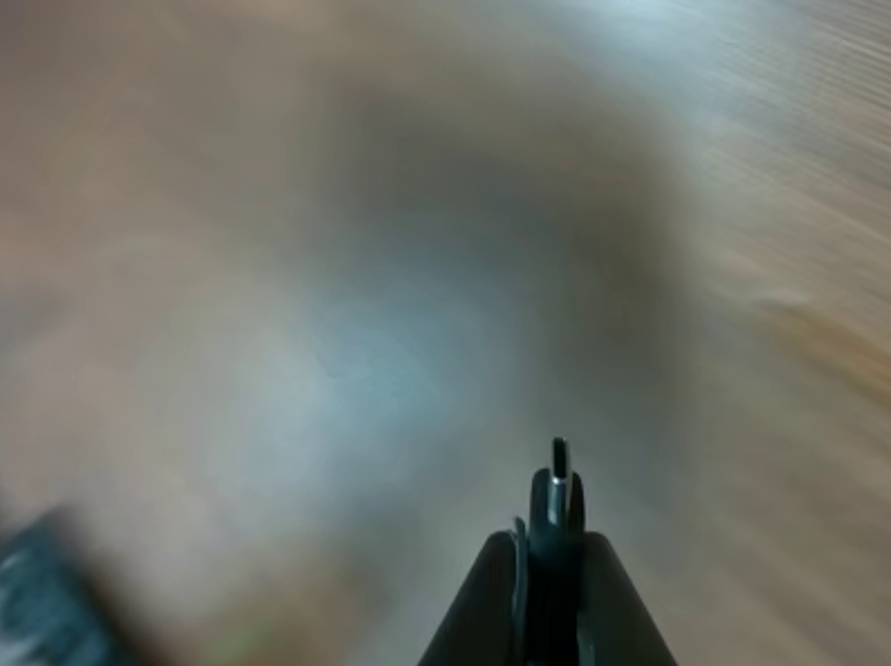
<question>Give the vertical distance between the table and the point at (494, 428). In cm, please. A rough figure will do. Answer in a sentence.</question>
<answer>Its height is 0 cm.</answer>
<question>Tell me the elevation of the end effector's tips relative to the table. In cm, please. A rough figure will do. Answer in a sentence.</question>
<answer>The tips are 15 cm up.</answer>
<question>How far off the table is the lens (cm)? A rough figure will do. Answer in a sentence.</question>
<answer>The camera is at 23 cm.</answer>
